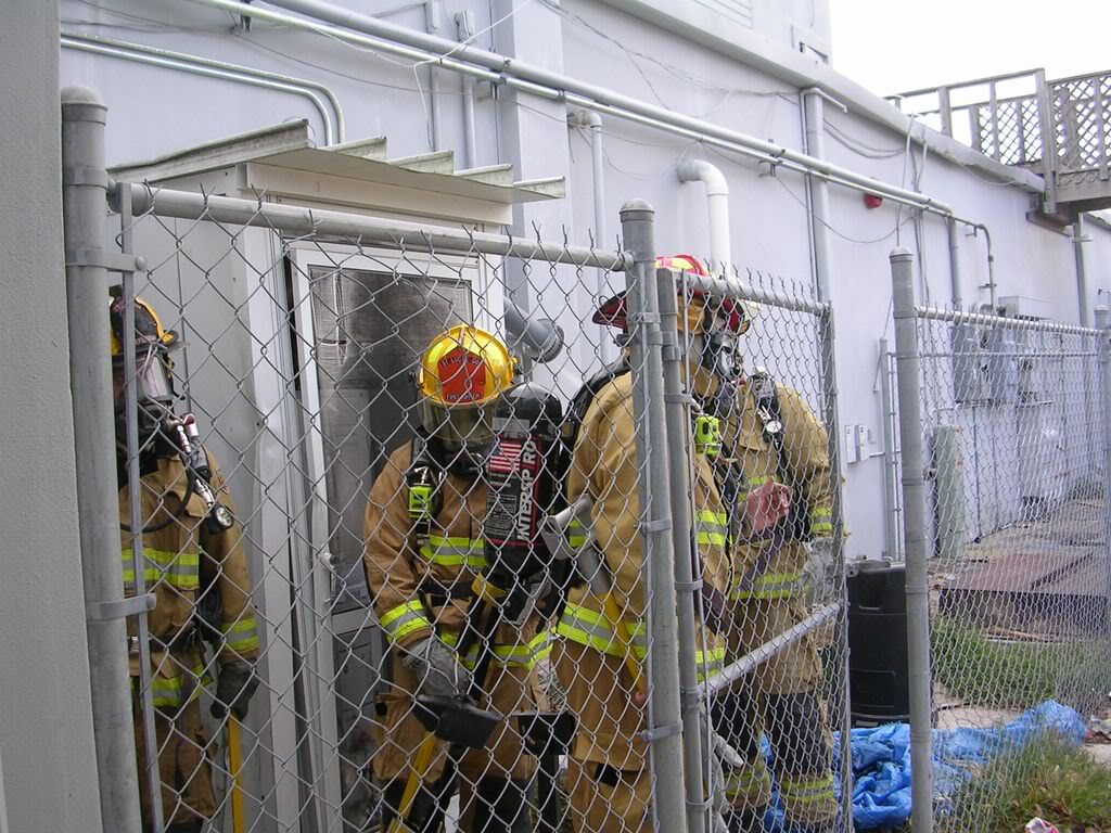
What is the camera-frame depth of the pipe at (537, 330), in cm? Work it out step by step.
Edge pixels: (503, 316), (564, 346)
Real size across the view ≈ 27.4 cm
Apparent size = √((564 − 503)² + (346 − 316)²) = 68 px
Focal length ≈ 1220 px
Depth = focal length × real size / apparent size = 1220 × 27.4 / 68 = 491.6 cm
